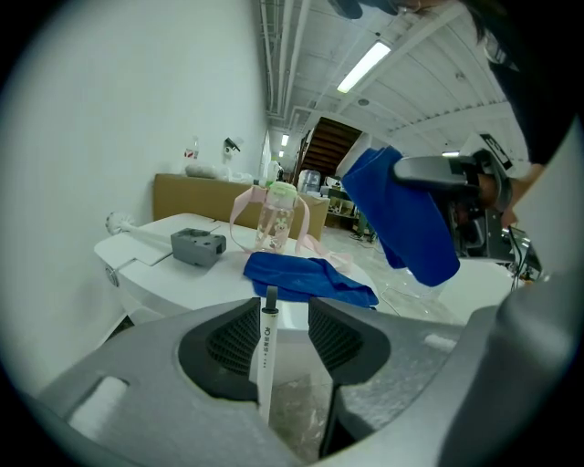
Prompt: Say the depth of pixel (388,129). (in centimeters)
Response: 275.3 cm

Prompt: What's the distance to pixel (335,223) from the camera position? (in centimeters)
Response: 345.3 cm

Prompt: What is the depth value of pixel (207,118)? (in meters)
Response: 0.767 m

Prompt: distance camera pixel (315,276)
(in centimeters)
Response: 30.5 cm

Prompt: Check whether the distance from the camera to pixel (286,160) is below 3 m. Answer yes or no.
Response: No

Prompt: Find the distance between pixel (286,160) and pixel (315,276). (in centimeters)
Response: 503.8 cm

